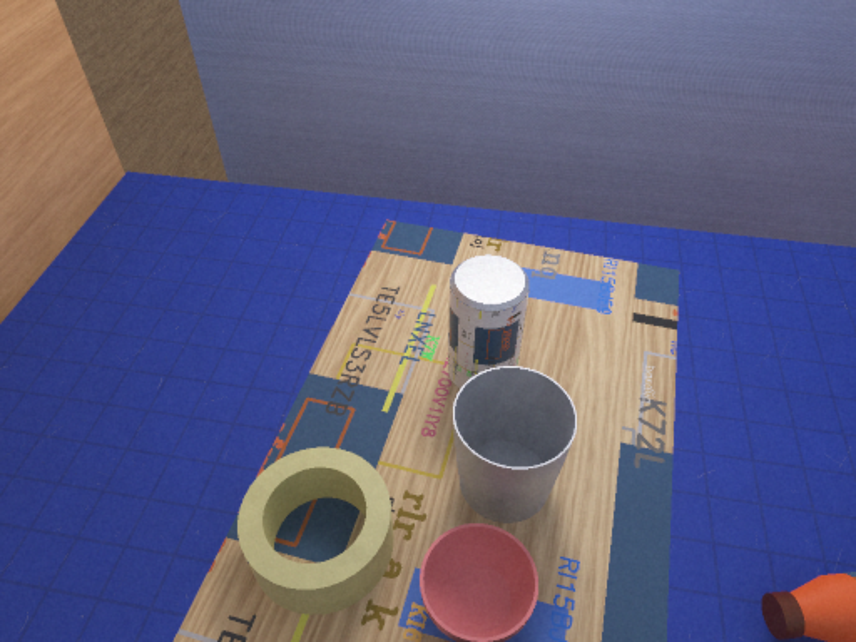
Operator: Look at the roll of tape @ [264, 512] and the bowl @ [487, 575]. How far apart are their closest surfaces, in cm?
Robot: ~3.0cm
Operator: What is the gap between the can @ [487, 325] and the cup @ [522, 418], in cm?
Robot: ~4.0cm
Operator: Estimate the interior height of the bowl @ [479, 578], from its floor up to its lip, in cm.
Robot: ~3.4cm
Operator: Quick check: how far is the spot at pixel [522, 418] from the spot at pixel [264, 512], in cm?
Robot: ~21.8cm
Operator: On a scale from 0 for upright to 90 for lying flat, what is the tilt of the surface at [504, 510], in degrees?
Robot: ~5 deg
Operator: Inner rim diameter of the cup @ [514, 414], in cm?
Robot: ~8.8cm
